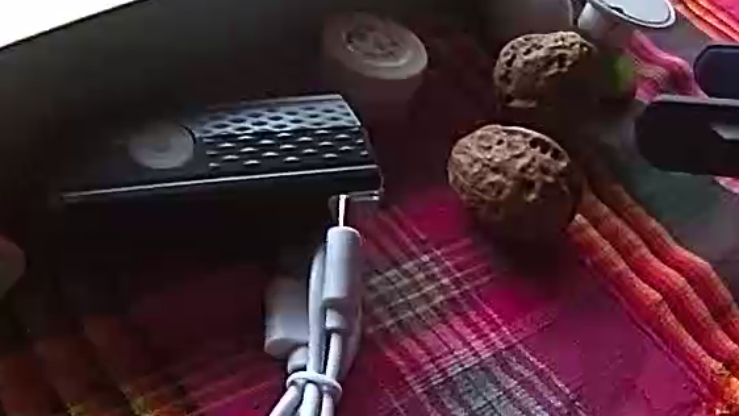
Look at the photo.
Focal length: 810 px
How much jaw opening does the walnut located at <514, 177> require? Use mm. A rough figure will do. Return JSON. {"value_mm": 29}
Find the depth of the walnut located at <514, 177>. Use mm. A rough figure will do. Return JSON. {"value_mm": 167}
